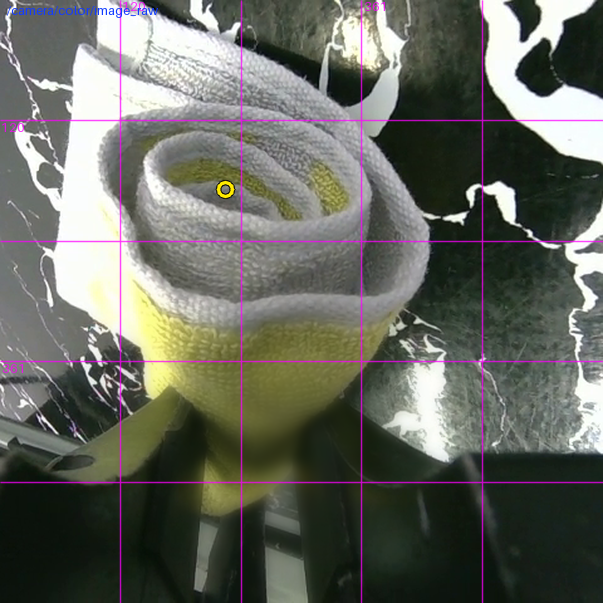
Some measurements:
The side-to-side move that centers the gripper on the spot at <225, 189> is 0.2 in left.
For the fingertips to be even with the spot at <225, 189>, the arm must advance 0.5 in.
